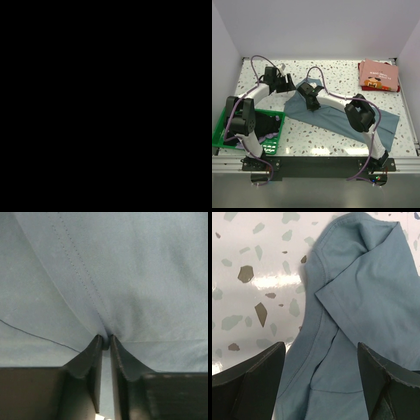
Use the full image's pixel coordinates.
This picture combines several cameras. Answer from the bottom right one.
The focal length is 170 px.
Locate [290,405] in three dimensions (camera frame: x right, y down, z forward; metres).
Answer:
(-0.033, 0.115, 0.218)

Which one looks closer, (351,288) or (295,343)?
(295,343)

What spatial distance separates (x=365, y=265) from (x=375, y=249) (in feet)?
0.095

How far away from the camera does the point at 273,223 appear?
18.8 centimetres

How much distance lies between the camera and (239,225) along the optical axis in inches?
6.94

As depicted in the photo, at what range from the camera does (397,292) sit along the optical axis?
26.7cm

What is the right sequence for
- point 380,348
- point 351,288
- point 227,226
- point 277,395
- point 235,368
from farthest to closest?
point 380,348
point 351,288
point 277,395
point 227,226
point 235,368

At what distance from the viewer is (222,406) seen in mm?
63

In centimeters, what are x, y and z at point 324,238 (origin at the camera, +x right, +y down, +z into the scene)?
(1.1, -9.7, 21.1)

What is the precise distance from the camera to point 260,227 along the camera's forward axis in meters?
0.184

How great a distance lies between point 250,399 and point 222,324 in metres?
0.120

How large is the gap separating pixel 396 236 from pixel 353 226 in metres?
0.082

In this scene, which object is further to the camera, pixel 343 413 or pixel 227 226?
pixel 343 413

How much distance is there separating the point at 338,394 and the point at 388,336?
123 millimetres

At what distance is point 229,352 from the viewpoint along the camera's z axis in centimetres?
18.6

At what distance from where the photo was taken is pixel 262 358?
0.105 meters

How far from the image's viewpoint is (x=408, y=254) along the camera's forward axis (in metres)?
0.269
